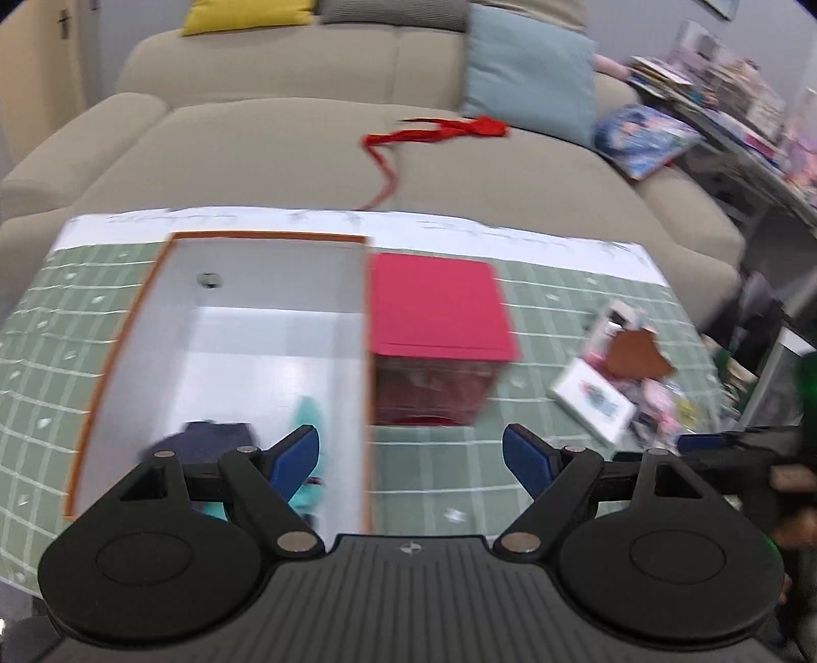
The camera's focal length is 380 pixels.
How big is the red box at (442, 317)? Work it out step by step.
Real span ≈ 16.1 cm
Edges: (442, 424), (443, 258)
Apparent span = √((443 - 442)² + (424 - 258)²) = 166 px
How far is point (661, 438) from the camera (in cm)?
39.9
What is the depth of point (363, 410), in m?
0.26
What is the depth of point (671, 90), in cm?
91.4
